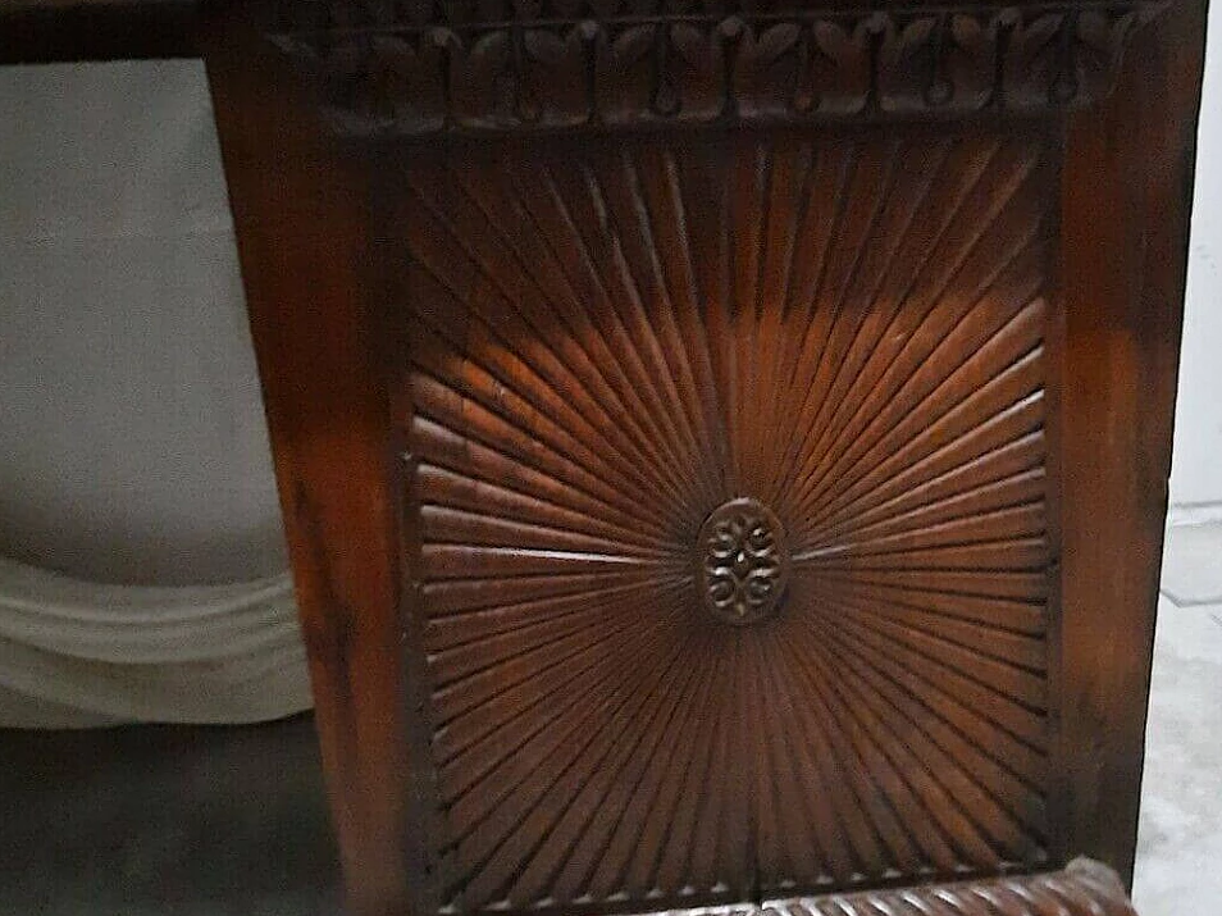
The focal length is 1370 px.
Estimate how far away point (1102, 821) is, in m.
0.80
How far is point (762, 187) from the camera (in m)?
0.72
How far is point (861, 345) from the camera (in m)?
0.73
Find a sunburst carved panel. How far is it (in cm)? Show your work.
Pixel: (694, 428)
Endpoints: (694, 896), (765, 136)
Apparent size = √((765 − 694)² + (896 − 136)²) = 763 px
True size ≈ 41.3 cm
Distance from the camera = focal length × true size / apparent size = 1370 × 41.3 / 763 = 74.2 cm
